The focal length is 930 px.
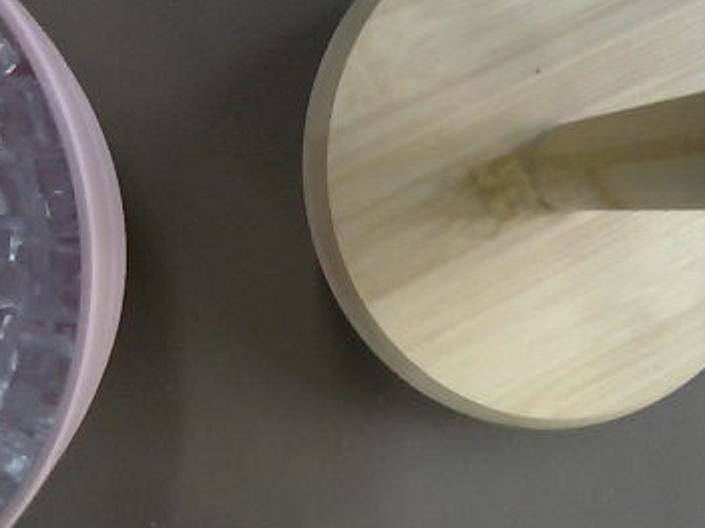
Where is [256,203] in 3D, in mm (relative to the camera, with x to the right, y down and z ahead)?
(-32, -20, 309)

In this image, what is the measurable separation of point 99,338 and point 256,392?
0.093 m

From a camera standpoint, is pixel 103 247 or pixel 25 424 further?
pixel 25 424

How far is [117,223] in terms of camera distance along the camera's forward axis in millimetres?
243

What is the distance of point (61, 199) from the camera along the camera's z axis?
26.3cm

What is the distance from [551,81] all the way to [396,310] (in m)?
0.066

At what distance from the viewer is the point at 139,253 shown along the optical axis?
0.315 m

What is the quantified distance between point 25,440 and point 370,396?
109 millimetres

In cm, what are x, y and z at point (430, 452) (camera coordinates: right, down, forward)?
(2.6, 6.3, 30.8)

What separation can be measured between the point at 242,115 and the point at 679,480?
18.7 centimetres

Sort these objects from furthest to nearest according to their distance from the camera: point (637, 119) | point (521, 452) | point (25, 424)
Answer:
point (521, 452)
point (25, 424)
point (637, 119)

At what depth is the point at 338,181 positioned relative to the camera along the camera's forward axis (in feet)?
0.729

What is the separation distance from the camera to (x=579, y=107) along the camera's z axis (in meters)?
0.219

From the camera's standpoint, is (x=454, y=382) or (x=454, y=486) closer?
(x=454, y=382)

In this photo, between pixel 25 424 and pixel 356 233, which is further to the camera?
pixel 25 424

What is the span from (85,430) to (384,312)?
5.74 inches

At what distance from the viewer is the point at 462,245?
0.732 ft

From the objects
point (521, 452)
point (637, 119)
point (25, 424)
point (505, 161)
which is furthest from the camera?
point (521, 452)

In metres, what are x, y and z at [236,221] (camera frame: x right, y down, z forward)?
(-0.038, -0.014, 0.310)

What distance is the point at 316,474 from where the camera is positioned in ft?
1.026

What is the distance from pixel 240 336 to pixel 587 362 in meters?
0.128

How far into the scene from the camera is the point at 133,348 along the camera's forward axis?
0.318 metres

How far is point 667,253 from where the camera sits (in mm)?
226
